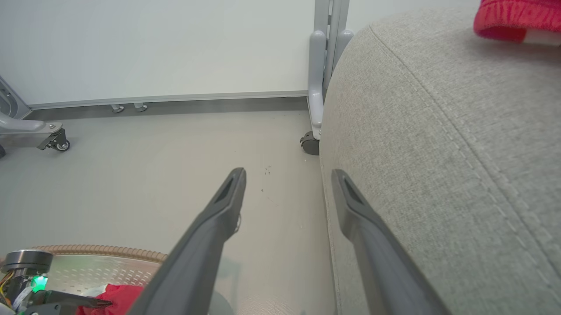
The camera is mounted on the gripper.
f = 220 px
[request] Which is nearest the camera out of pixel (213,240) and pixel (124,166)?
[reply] pixel (213,240)
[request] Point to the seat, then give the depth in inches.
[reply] (438,153), 4.7 inches
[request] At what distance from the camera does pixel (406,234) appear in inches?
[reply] 4.7 inches
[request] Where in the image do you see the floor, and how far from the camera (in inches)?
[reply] (153,174), 21.2 inches
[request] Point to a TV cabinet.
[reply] I don't see the TV cabinet anywhere in the frame.
